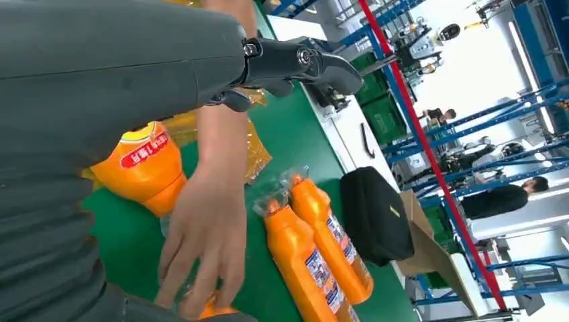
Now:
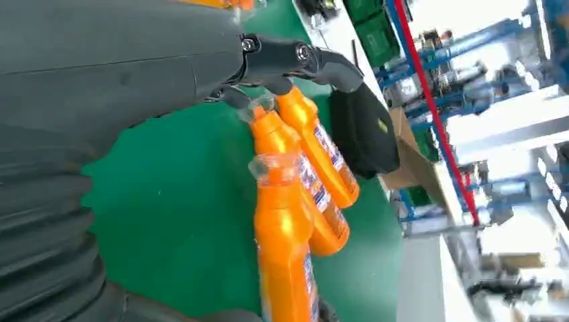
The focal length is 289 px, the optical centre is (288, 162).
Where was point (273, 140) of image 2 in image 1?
[286, 235]
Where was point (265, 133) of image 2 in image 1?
[279, 229]
